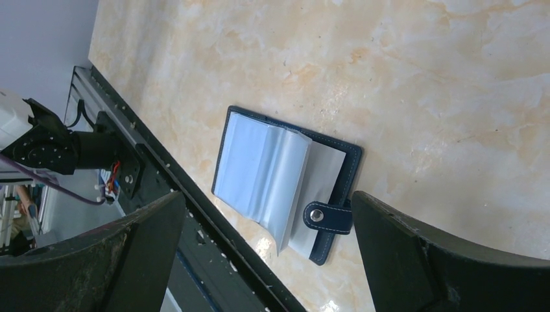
Input: What's the left-right separation from the fingertips to the card holder seen at (x=327, y=217)?
Output: right by 4.2 centimeters
Input: Does the TCP fall short of the card holder seen at (x=327, y=217) after 3.6 centimeters along its heading?
Output: nope
